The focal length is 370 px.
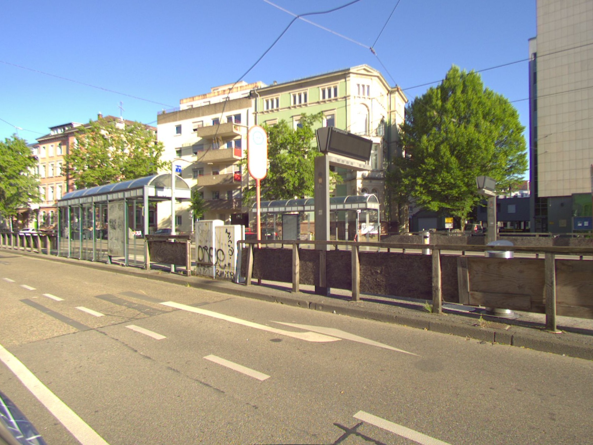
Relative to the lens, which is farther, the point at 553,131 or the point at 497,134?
the point at 553,131

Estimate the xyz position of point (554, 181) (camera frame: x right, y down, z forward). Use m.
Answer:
(23.00, -3.58, 32.98)

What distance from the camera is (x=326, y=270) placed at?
22.7 ft

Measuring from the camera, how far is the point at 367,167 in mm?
8265

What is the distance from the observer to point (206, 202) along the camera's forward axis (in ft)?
144

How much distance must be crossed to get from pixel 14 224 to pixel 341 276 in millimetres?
76423

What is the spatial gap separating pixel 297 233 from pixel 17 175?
53.0m

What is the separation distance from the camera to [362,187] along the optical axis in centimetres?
3437

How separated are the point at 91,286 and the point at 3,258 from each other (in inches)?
510

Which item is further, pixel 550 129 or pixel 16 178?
pixel 16 178

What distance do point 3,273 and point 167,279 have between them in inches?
275

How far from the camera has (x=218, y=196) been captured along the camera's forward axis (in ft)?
149

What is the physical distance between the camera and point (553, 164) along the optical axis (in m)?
33.0

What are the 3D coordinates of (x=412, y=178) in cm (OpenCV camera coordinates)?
(961, -357, 3068)

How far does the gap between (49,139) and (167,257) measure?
61.2 metres

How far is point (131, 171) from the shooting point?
43214 millimetres

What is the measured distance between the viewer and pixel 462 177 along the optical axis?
3142 centimetres

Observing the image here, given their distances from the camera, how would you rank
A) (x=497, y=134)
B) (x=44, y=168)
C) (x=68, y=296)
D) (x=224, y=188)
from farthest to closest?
(x=44, y=168)
(x=224, y=188)
(x=497, y=134)
(x=68, y=296)

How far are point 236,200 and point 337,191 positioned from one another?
38.2ft

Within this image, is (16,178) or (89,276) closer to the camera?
(89,276)

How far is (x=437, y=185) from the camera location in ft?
94.2

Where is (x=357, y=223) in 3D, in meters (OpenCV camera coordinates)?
(3.31, 0.06, 20.16)

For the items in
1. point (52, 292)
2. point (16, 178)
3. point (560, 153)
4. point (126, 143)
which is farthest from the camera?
point (16, 178)
